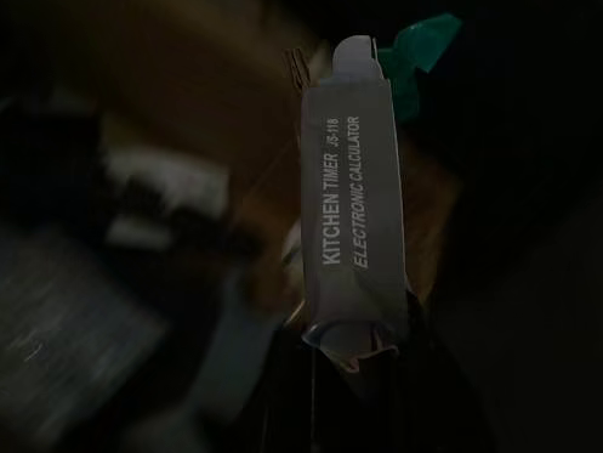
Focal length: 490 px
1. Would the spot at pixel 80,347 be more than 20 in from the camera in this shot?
Nope
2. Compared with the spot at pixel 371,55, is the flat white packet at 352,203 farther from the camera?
Nope
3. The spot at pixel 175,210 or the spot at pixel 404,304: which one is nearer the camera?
spot at pixel 404,304
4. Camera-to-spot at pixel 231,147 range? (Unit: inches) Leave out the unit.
16.7
